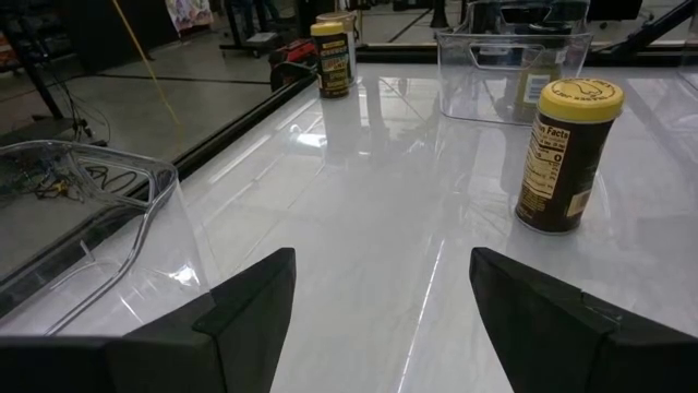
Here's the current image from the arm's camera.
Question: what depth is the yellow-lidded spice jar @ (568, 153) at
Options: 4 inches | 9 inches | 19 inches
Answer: 9 inches

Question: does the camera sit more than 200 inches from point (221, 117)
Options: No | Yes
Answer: No

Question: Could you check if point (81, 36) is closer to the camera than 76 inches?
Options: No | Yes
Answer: No

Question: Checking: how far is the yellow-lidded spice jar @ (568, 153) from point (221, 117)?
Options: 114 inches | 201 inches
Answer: 114 inches

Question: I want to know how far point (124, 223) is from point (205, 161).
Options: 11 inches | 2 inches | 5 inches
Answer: 5 inches

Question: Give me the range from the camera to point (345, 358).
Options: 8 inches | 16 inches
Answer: 8 inches

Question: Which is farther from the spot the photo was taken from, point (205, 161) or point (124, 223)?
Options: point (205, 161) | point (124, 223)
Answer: point (205, 161)

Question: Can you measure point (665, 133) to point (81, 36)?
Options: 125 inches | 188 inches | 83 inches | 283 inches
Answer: 188 inches

